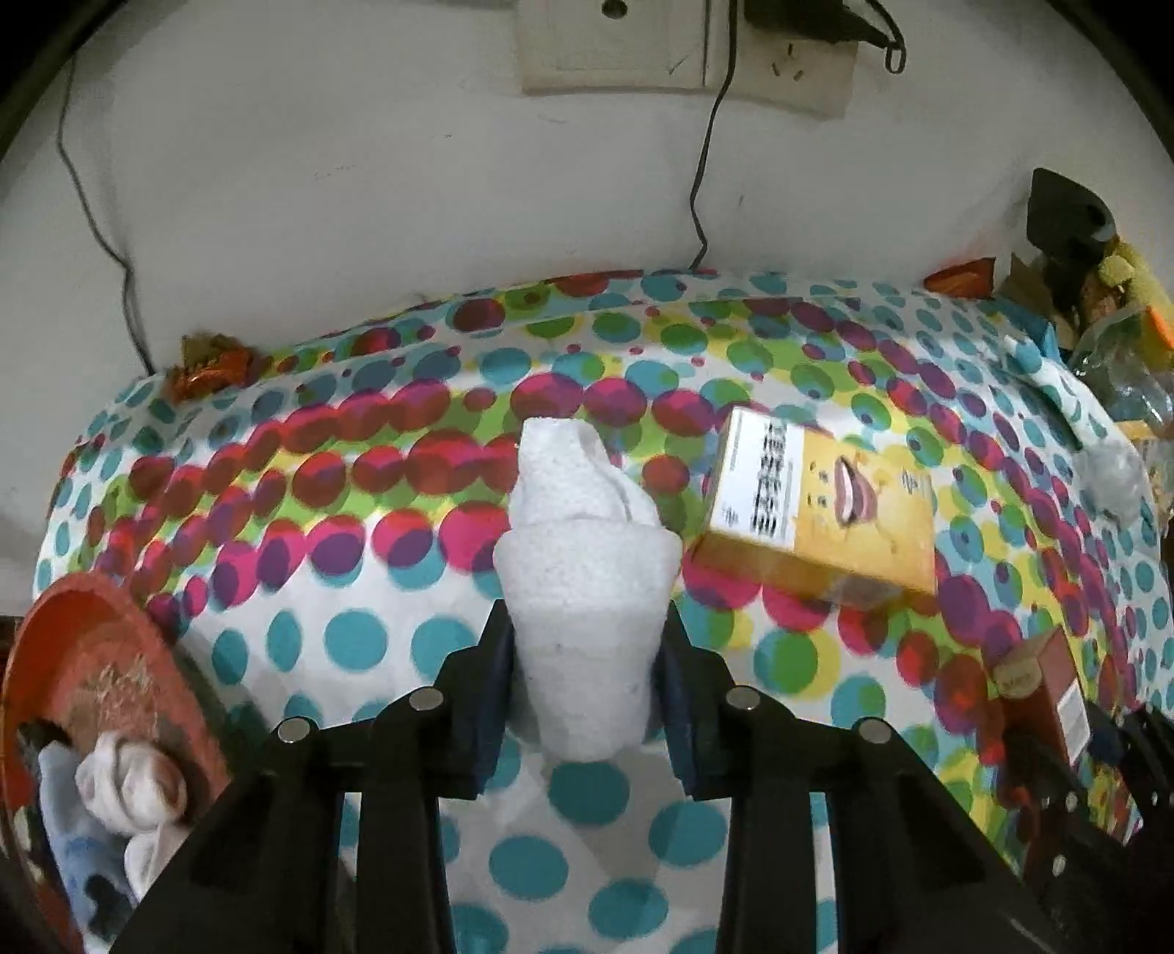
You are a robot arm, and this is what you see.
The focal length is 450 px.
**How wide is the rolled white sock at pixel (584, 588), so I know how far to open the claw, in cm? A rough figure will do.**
4

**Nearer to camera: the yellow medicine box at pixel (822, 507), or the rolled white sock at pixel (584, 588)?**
rolled white sock

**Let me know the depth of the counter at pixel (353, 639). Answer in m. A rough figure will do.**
0.14

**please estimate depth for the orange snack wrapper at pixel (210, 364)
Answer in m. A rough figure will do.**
0.21

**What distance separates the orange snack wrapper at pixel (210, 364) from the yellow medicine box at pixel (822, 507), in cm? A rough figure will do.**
34

